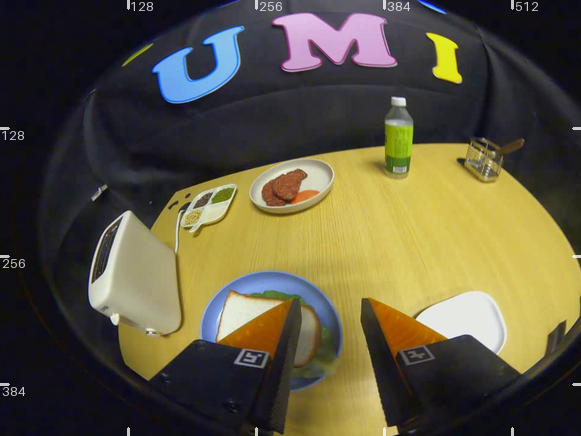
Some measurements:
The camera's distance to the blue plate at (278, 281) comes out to 26.2 centimetres.
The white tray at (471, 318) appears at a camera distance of 13.7 centimetres.
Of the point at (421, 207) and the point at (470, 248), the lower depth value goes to the point at (470, 248).
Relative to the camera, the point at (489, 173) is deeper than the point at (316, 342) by 12.5 centimetres.
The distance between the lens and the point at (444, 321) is 15.5 centimetres.
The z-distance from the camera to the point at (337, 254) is 29.5 centimetres.
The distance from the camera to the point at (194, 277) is 33.8 centimetres.
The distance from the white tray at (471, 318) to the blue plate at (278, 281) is 27.4 centimetres.
